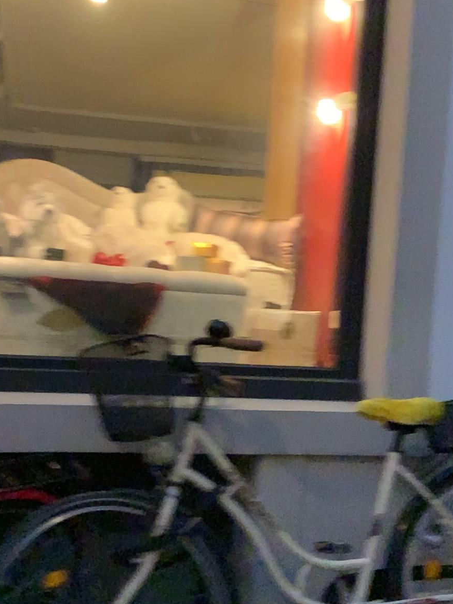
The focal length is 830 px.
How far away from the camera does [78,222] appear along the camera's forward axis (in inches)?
108

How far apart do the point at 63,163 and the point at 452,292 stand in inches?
55.1

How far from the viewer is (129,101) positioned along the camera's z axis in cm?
277

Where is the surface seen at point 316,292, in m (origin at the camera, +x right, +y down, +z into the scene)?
(0.33, -0.03, 3.03)

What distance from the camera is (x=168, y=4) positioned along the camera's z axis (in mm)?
2808

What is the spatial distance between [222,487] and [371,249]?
0.99m

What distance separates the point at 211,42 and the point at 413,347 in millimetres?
1257

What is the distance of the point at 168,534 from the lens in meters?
2.72

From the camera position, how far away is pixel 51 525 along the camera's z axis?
8.22ft

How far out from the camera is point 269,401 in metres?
2.67

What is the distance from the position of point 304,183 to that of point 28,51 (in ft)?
3.46

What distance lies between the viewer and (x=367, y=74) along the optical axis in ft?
9.58

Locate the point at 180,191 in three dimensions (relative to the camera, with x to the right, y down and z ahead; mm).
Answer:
(-160, -381, 2845)

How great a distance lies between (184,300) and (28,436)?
2.57ft

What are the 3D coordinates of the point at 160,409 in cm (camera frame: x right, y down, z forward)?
(-19, 31, 236)

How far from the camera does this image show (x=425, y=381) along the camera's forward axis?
9.42 feet

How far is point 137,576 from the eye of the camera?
2.57 metres
